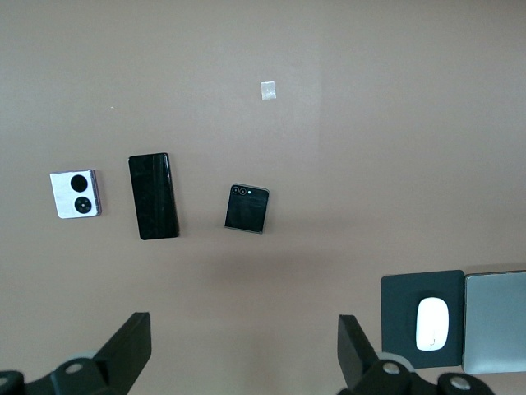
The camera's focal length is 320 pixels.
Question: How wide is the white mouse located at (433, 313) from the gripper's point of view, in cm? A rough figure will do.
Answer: I'd estimate 6 cm.

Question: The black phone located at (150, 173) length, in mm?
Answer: I'd guess 155 mm.

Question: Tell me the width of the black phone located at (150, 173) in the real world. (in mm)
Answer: I'd put it at 73 mm.

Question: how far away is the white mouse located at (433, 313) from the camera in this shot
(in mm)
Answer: Looks like 610 mm.

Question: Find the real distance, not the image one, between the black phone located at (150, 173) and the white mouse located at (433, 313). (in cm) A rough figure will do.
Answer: It's about 59 cm.

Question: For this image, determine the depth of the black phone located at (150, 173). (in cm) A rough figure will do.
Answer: 57 cm or so.

